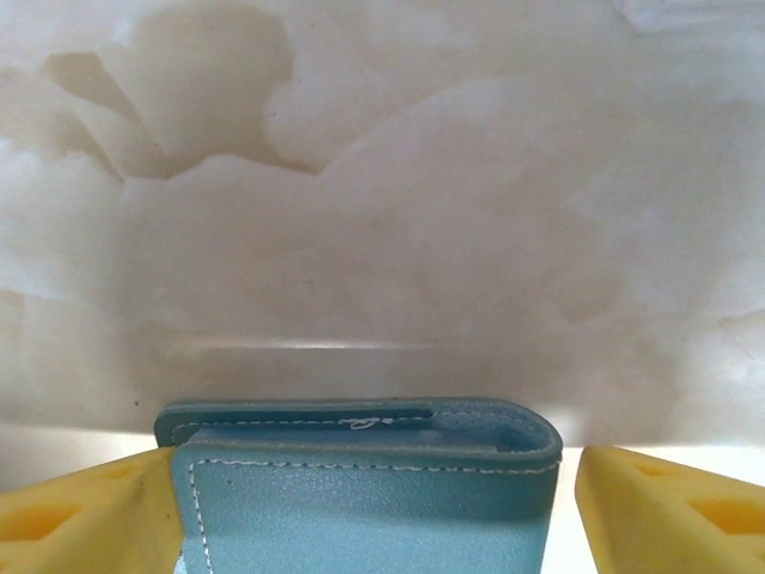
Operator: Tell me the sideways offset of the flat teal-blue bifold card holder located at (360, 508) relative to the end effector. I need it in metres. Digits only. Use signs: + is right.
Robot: -0.005
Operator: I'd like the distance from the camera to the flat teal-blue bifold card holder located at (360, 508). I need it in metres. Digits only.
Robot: 0.085
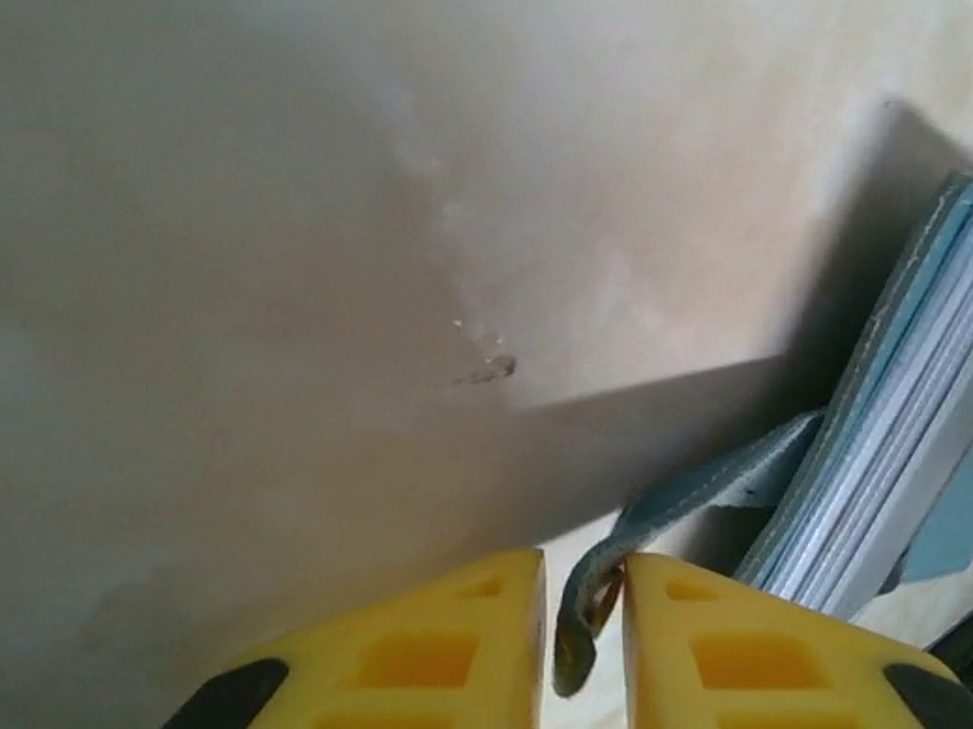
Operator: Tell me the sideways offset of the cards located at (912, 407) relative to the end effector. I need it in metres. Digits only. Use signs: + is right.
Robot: +0.058
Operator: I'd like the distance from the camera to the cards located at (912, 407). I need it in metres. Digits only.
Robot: 0.131
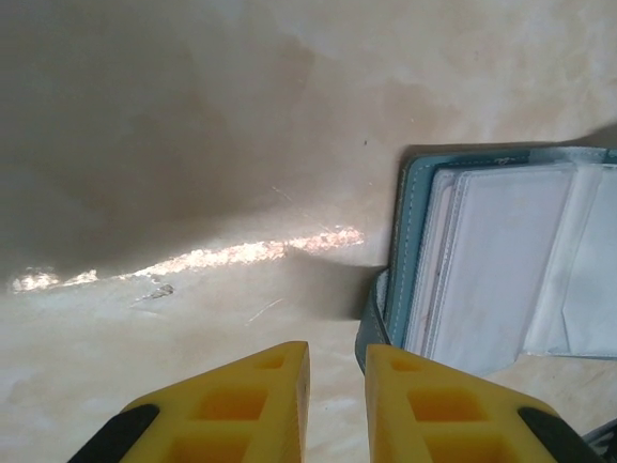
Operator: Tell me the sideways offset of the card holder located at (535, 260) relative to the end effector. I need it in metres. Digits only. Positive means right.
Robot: +0.082
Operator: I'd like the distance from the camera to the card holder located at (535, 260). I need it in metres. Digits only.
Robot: 0.174
